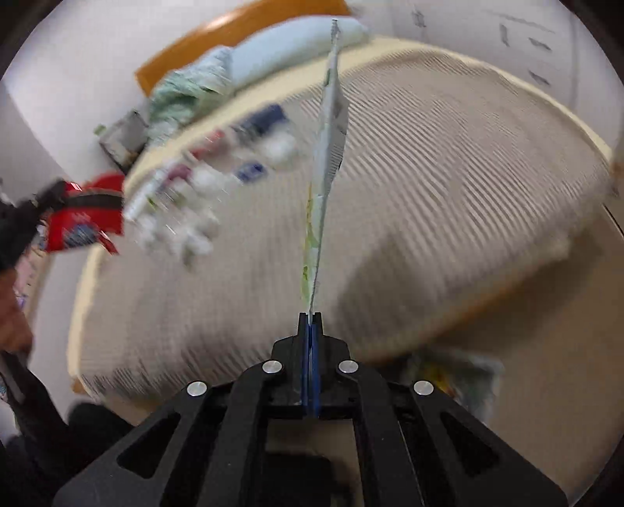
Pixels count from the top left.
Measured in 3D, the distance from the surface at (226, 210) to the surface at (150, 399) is 387 millimeters.
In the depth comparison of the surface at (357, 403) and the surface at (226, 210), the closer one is the surface at (357, 403).
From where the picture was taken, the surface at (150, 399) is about 323 millimeters away.
